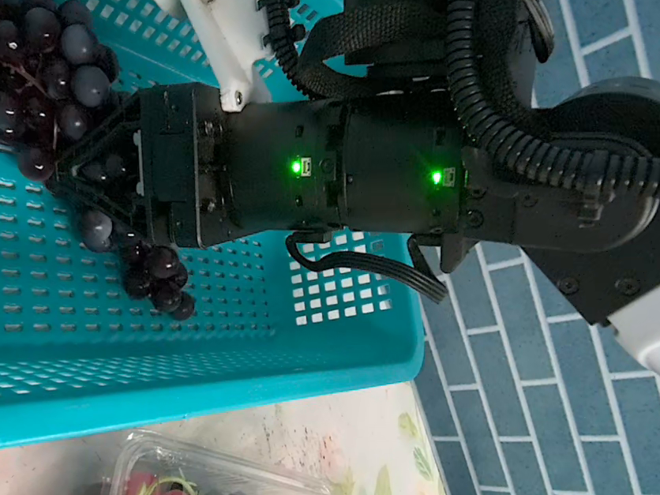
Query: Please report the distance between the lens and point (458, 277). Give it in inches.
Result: 24.0 inches or so.
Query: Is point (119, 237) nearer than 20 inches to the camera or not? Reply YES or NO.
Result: YES
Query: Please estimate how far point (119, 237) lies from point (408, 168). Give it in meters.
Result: I get 0.172 meters.
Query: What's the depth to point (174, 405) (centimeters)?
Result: 20.4 centimeters or so.
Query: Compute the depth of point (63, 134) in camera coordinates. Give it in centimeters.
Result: I'd say 25.9 centimeters.
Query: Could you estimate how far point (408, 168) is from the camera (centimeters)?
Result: Close to 20.3 centimeters.
